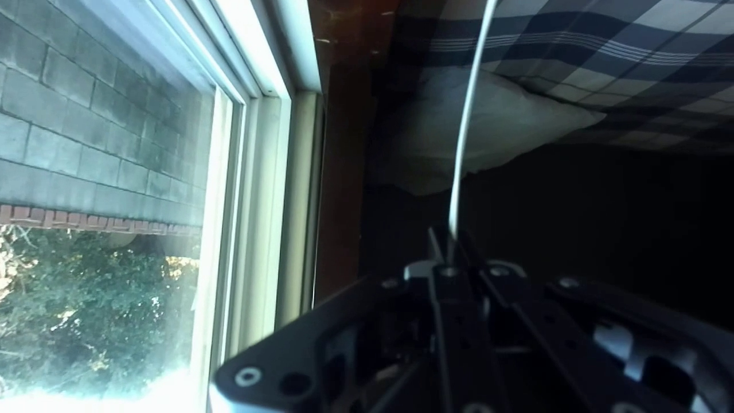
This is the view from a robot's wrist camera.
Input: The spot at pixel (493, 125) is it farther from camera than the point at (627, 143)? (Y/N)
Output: N
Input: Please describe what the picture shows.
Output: The picture, which appears to be turned on its side, shows a dark gripper beside a white-framed window, with plaid fabric and a white item in the shadows and a roof and greenery outside.
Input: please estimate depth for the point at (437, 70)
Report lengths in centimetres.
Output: 90.4 centimeters.
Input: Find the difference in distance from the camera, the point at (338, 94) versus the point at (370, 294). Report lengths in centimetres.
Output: About 30.5 centimeters.
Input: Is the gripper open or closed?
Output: The gripper appears to be closed, although its dark fingers are difficult to see clearly.
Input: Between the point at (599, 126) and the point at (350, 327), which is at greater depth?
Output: The more distant is the point at (599, 126).
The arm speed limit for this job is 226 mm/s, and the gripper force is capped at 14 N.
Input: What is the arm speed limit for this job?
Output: 226 mm/s
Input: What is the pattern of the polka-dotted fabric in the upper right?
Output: It is plaid, not polka-dotted.
